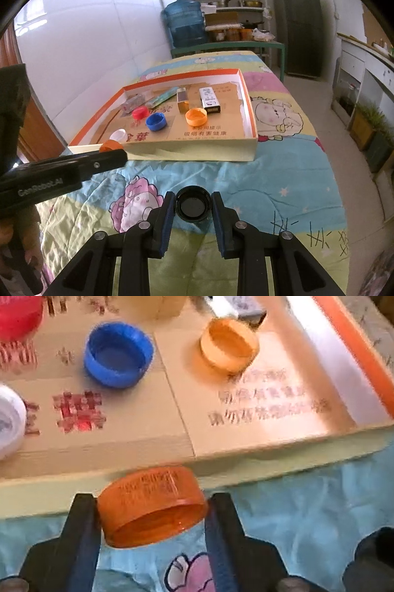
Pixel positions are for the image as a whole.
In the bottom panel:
open gripper how much for the blue cap seen at column 118, row 354? (in centimeters) Tell me briefly.
Answer:
Around 3cm, I'd say.
please estimate depth for the red cap seen at column 13, row 308
(in centimeters) Tell me briefly.
Answer:
Approximately 19cm.
Could you estimate how far the orange bottle cap seen at column 153, row 506 is from the camera? (in centimeters) Tell me briefly.
Answer:
Looks like 11cm.
